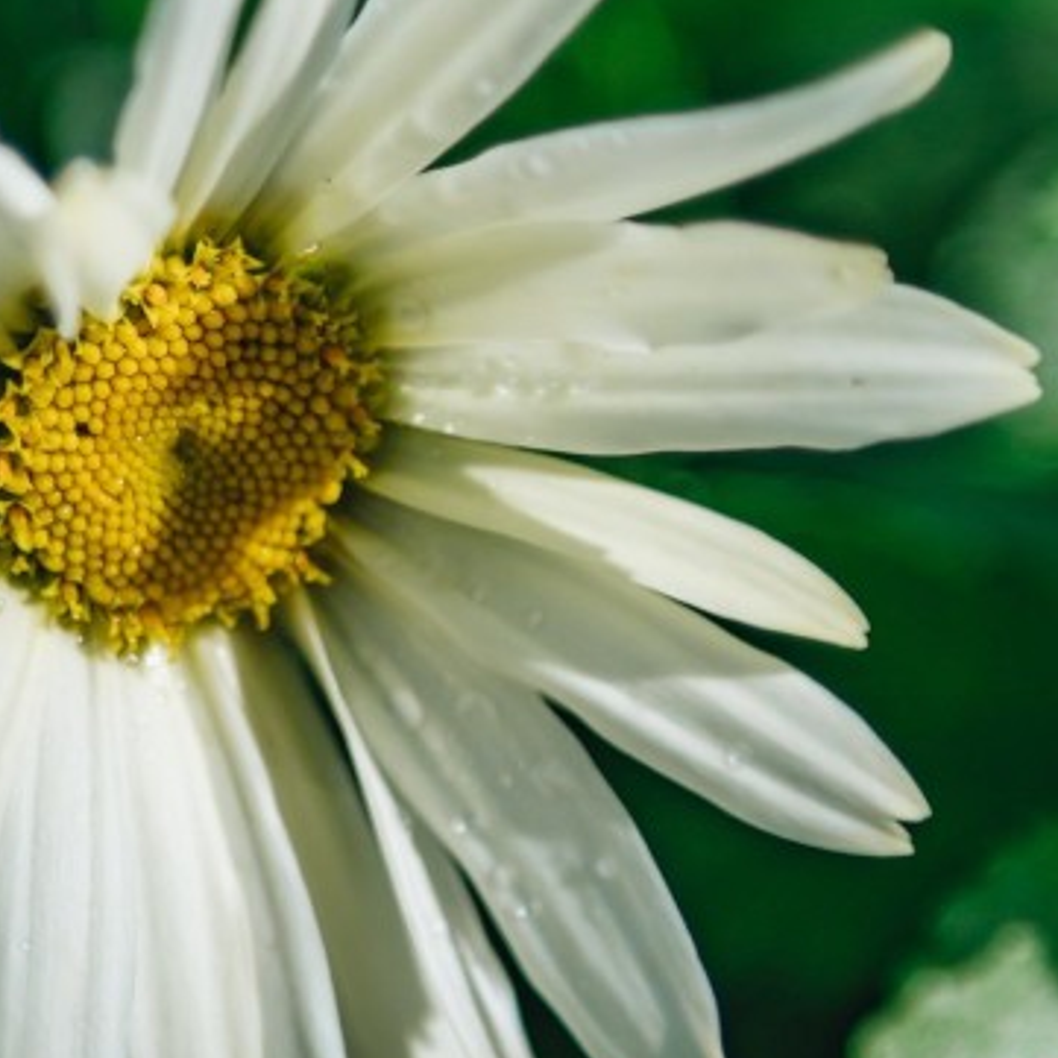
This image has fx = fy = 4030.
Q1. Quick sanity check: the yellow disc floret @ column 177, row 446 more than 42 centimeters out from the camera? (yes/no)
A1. No

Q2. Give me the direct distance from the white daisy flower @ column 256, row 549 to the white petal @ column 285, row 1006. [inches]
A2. 0.8 inches

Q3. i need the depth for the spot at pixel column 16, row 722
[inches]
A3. 6.7 inches

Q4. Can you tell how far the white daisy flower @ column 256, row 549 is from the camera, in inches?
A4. 6.9 inches

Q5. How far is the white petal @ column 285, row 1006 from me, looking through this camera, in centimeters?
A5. 17.0 centimeters

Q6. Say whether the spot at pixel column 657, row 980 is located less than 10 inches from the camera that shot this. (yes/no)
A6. Yes

